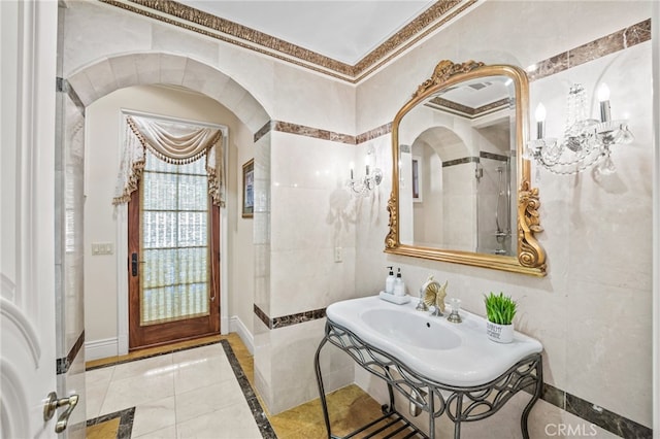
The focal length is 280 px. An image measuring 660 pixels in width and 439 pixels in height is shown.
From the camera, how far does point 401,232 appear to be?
196 centimetres

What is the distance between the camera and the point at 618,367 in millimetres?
1022

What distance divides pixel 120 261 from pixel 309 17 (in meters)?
2.78

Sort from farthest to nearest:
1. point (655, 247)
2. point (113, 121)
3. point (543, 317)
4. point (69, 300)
point (113, 121) > point (69, 300) > point (543, 317) > point (655, 247)

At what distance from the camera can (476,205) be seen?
1517 millimetres

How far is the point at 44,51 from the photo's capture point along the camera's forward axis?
0.65m

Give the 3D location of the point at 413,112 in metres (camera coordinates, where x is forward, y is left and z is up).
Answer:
(1.86, -0.55, 0.70)

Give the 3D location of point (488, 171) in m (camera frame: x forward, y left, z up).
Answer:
(1.45, -0.81, 0.25)

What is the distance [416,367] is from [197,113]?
10.7ft

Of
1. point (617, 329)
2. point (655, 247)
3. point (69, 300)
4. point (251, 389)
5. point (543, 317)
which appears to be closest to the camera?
point (655, 247)

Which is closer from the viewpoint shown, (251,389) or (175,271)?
(251,389)

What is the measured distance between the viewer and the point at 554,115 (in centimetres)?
118

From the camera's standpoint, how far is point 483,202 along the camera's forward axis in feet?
4.86

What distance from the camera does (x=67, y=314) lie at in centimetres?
142

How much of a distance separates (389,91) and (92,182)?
9.31 ft

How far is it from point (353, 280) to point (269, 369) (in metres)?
0.90

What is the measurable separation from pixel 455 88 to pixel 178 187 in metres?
2.81

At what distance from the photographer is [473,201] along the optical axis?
1534mm

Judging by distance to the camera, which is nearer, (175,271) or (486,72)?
(486,72)

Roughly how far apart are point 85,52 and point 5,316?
1.56 metres

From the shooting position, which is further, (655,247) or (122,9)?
(122,9)

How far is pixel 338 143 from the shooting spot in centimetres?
228

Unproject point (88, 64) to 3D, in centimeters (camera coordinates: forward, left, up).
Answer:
(148, 127, 81)
